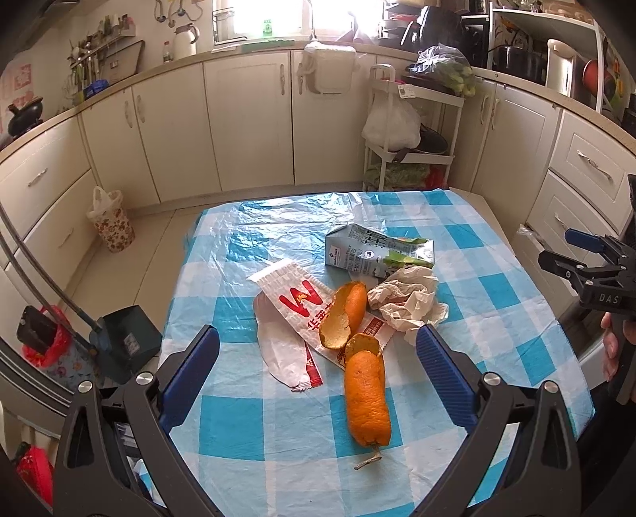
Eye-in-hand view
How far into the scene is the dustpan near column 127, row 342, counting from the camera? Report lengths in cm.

60.6 centimetres.

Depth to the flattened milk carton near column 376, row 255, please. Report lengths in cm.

26.2 centimetres.

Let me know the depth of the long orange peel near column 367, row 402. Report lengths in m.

0.156 metres.

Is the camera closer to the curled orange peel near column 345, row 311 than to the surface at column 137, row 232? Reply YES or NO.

YES.

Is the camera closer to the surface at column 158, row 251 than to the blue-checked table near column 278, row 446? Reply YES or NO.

NO.

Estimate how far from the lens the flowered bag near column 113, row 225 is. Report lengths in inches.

33.8 inches.

